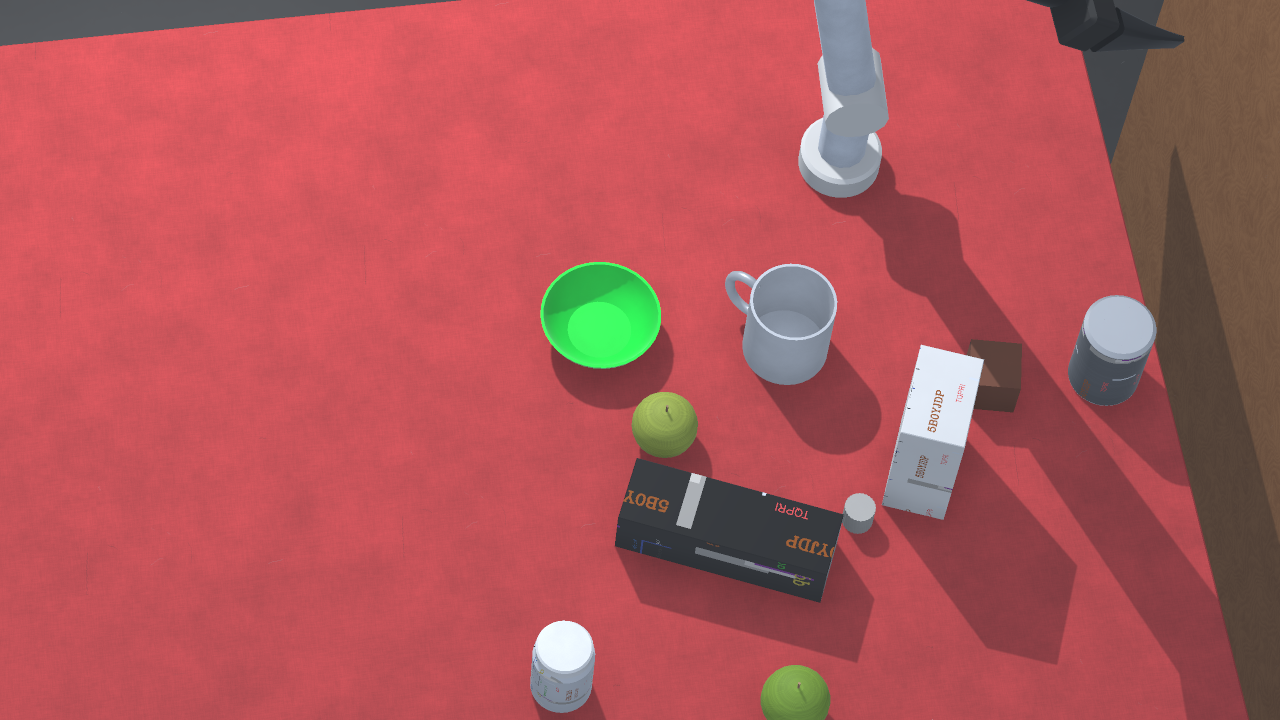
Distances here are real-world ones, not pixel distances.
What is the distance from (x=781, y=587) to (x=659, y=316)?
31.7cm

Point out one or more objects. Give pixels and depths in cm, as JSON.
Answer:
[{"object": "block", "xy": [997, 374], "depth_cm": 379.7}, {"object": "box", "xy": [933, 432], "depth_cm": 363.6}]

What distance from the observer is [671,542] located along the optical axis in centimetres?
369.6

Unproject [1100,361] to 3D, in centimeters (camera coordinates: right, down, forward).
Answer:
(46.6, 0.2, 376.8)

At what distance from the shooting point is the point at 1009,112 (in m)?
4.01

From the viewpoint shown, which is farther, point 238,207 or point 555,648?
point 238,207

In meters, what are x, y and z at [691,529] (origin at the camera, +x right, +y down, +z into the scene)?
(0.051, 0.167, 3.679)

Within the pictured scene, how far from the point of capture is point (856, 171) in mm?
3923

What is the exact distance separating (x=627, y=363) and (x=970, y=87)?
20.04 inches

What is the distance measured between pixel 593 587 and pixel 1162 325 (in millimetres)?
1029

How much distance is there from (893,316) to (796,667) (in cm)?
44.2

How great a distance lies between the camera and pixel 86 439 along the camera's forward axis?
3762 millimetres

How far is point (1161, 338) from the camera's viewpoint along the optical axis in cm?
446.1

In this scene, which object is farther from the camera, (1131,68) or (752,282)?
(1131,68)

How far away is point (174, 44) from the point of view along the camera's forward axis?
3.99 metres

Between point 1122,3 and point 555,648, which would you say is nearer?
point 555,648

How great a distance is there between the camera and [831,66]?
3757 mm

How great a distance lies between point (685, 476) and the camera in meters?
3.71
